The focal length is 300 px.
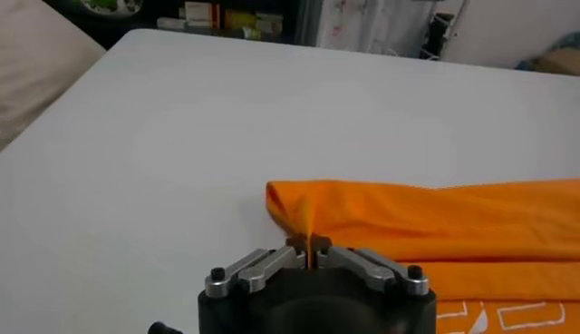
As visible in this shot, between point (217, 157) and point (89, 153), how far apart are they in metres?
0.123

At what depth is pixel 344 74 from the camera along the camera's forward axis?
50.5 centimetres

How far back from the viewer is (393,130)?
39.2 cm

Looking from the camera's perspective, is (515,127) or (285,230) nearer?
(285,230)

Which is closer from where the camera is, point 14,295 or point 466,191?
point 14,295

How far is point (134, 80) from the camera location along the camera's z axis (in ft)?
1.329

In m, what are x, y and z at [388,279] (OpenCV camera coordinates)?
(0.053, 0.058, 0.160)

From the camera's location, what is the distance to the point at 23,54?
42.5 centimetres

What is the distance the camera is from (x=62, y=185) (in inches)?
10.03

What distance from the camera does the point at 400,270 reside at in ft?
0.554

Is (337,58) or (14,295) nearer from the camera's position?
(14,295)

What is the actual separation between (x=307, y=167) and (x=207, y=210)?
0.113 meters

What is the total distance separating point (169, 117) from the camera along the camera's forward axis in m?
0.351

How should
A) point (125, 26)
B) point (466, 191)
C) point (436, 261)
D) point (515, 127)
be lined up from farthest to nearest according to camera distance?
point (125, 26), point (515, 127), point (466, 191), point (436, 261)

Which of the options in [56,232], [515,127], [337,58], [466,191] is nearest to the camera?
[56,232]

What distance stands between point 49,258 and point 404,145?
1.187 ft

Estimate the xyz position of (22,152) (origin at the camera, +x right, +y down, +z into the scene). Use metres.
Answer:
(-0.252, -0.018, 0.278)

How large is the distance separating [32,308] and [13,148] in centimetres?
17.8

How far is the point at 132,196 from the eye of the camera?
0.256 metres

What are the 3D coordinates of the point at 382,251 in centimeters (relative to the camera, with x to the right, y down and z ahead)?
(7.9, 6.8, 25.5)

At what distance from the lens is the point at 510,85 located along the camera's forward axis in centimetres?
57.5

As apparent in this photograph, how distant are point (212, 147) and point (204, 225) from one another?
104 millimetres

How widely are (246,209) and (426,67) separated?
0.505 metres
